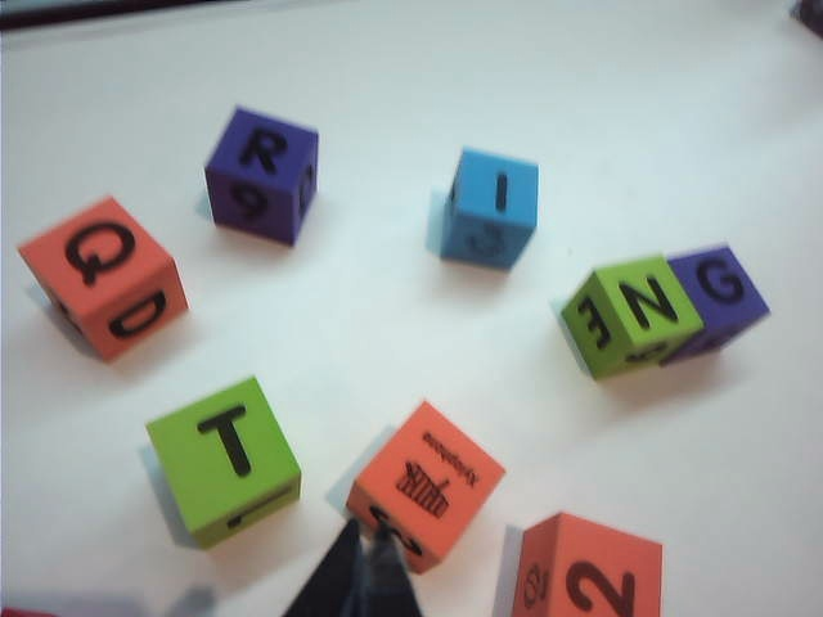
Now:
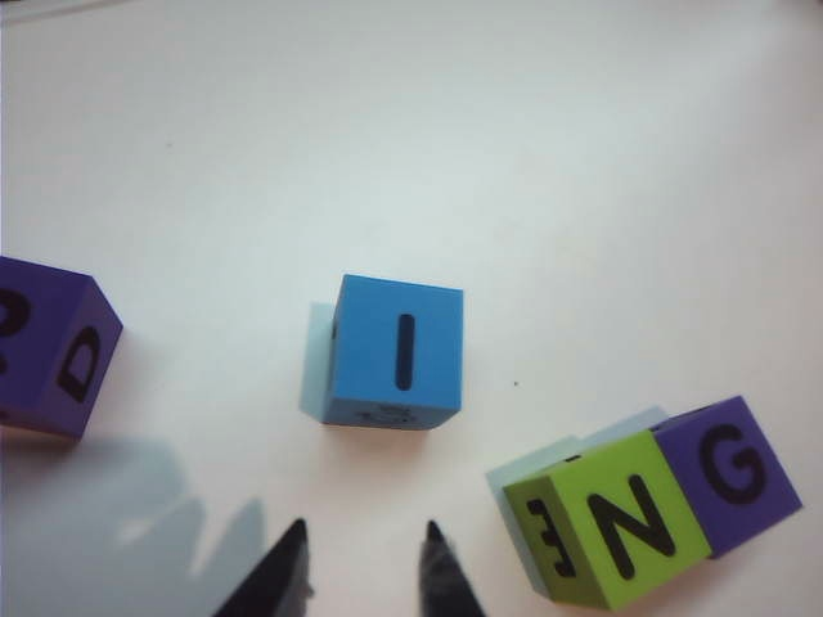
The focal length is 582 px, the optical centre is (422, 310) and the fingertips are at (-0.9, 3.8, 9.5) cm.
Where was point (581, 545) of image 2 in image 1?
[614, 308]
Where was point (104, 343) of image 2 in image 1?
[313, 183]
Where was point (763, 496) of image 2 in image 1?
[741, 302]
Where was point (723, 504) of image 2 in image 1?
[712, 302]
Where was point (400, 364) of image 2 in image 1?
[498, 198]
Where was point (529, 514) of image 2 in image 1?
[579, 316]
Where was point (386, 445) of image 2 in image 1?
[479, 279]
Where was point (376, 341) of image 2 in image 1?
[483, 185]
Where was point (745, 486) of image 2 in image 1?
[728, 295]
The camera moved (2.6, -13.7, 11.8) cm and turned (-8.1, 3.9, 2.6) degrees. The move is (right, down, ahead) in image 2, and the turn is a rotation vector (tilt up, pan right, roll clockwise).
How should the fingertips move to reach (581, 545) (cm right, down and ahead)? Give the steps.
Match in image 1: (614, 308)
Lens distortion: small
With the camera's turn undone = (614, 308) rotated by (8.1, -3.9, -2.6) degrees = (571, 218)
Shift in y = 218 - 545 = -327 px
Pixels from centre = 218 - 310 = -92 px
Depth = (focal length × move down - pixels from centre × move ahead) / shift = (582 × (-13.7) - (-92) × 11.8) / (-327) = (-7973.4 - (-1085.6)) / (-327) = -6887.8 / (-327) = 21.1 cm
Right of the camera = (x - centre x) × depth / focal length = (581 - 422) × 21.1 / 582 = 5.8 cm
Down from the camera = (y - centre y) × depth / focal length = (545 - 310) × 21.1 / 582 = 8.5 cm
Offset = (right, down, depth) - fingertips = (5.8, 8.5, 21.1) - (-0.9, 3.8, 9.5) = (6.7, 4.7, 11.6) cm
Between the fingers? no
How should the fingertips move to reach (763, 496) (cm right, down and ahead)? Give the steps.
Match in image 1: (741, 302)
Lens distortion: small
With the camera's turn undone = (741, 302) rotated by (8.1, -3.9, -2.6) degrees = (693, 207)
Shift in y = 207 - 496 = -289 px
Pixels from centre = 207 - 310 = -103 px
Depth = (focal length × move down - pixels from centre × move ahead) / shift = (582 × (-13.7) - (-103) × 11.8) / (-289) = (-7973.4 - (-1215.4)) / (-289) = -6758 / (-289) = 23.4 cm
Right of the camera = (x - centre x) × depth / focal length = (763 - 422) × 23.4 / 582 = 13.7 cm
Down from the camera = (y - centre y) × depth / focal length = (496 - 310) × 23.4 / 582 = 7.5 cm
Offset = (right, down, depth) - fingertips = (13.7, 7.5, 23.4) - (-0.9, 3.8, 9.5) = (14.6, 3.7, 13.9) cm
Between the fingers? no
